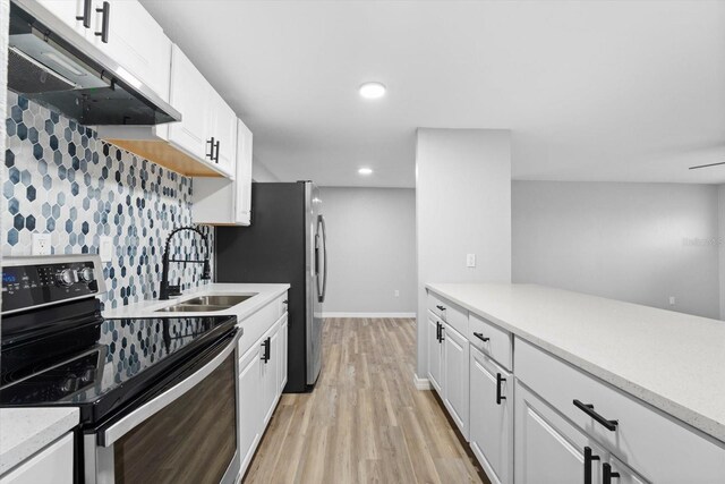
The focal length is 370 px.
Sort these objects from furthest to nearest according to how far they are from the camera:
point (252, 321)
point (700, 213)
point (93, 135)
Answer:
1. point (700, 213)
2. point (252, 321)
3. point (93, 135)

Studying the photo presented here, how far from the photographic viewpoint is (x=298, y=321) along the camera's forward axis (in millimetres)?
3000

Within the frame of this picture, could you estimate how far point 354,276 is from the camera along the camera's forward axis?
20.9ft

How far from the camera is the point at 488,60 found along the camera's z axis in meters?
2.05

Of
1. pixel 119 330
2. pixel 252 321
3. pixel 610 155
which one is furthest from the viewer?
pixel 610 155

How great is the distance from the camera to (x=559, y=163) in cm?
479

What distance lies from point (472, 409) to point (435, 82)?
1.93 metres

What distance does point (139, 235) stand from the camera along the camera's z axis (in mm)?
1970

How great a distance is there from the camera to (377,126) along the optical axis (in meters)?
3.17

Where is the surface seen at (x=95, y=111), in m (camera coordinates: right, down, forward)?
(-1.01, -0.50, 1.40)

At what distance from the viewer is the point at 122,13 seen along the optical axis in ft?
4.16

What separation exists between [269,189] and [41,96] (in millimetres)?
1820

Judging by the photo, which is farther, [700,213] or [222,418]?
[700,213]

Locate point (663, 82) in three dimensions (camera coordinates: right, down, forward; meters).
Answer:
(1.92, -1.02, 2.35)

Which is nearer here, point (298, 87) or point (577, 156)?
point (298, 87)

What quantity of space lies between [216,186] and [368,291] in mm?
4153

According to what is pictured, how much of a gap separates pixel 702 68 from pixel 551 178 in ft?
12.8

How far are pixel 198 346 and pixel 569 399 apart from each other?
1170mm

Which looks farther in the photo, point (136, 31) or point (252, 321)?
point (252, 321)

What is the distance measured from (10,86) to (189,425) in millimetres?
1192

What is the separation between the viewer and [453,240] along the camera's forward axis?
3.19 meters

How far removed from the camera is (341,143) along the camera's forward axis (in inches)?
147

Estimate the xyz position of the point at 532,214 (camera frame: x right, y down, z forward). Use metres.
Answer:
(2.88, -0.46, 6.22)
